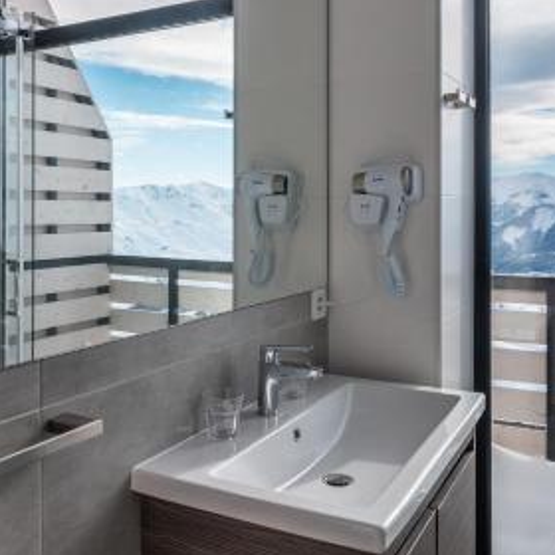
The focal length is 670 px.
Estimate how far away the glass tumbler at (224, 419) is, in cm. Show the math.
Endpoints: (224, 396), (224, 439)
Physical size ≈ 9.5 cm
Size in the image = 439 - 396 = 43 px
Distance from the camera = focal length · physical size / size in the image = 670 · 9.5 / 43 = 148.0 cm
